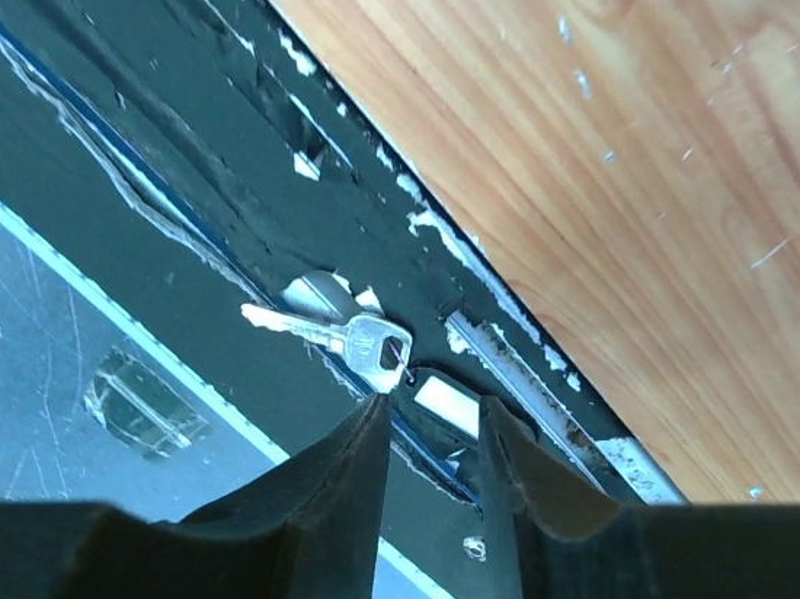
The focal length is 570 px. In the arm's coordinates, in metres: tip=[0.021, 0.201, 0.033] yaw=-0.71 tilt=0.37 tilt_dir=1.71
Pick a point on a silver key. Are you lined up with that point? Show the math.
Silver key: pixel (371, 345)
Spot straight below the gripper: (459, 352)
Gap right in the image: about -0.027 m
Gap up in the image: about -0.002 m
Image right, in the arm's axes = (cos(yaw), sin(yaw)) = (cos(-0.71), sin(-0.71)) = (0.758, -0.652)
Image up, in the arm's axes = (-sin(yaw), cos(yaw)) = (0.652, 0.758)
Move = gap right * image right + gap up * image up = -0.027 * (0.758, -0.652) + (-0.002) * (0.652, 0.758) = (-0.022, 0.016) m
New position = tip + move = (0.021, 0.201) + (-0.022, 0.016) = (-0.001, 0.217) m
Distance to move = sqrt((-0.022)^2 + 0.016^2) = 0.027 m
Lined up (within 0.02 m)? 0.027 >= 0.02, so no
